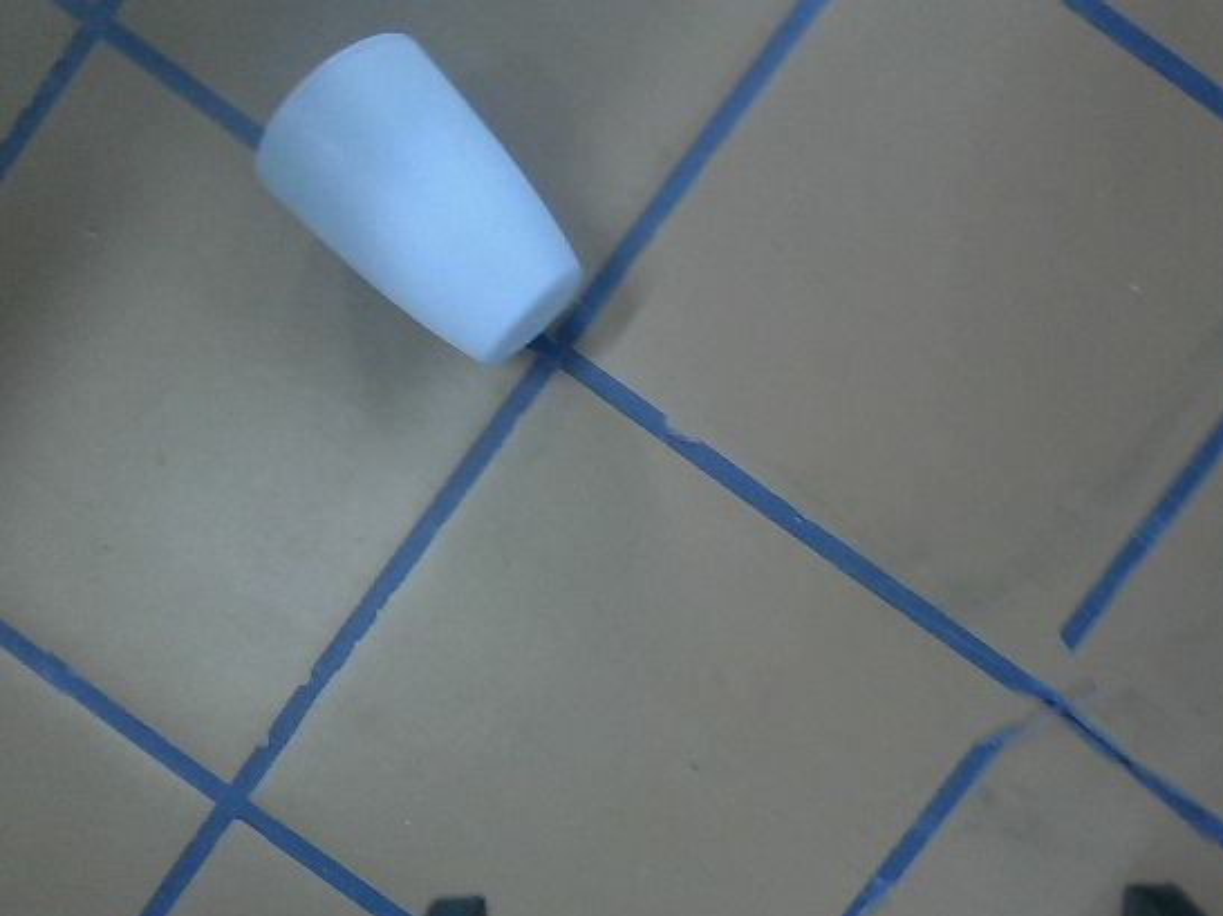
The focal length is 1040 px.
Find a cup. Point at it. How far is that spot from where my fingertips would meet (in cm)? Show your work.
Where the fingertips would meet: at (799, 915), depth ≈ 16.0 cm
Cup: at (375, 151), depth ≈ 36.3 cm
Ahead = object depth - fingertip depth = 36.3 - 16.0 = 20.3 cm
Right of the fingertips ≈ -13.3 cm
Down from the fingertips ≈ -19.4 cm
Straight-line distance = √(ahead² + right² + down²) = √(20.3² + (-13.3)² + (-19.4)²) = 31.1 cm
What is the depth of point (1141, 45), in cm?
41.9
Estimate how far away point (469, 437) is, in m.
0.436
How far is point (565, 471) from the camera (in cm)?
43.6
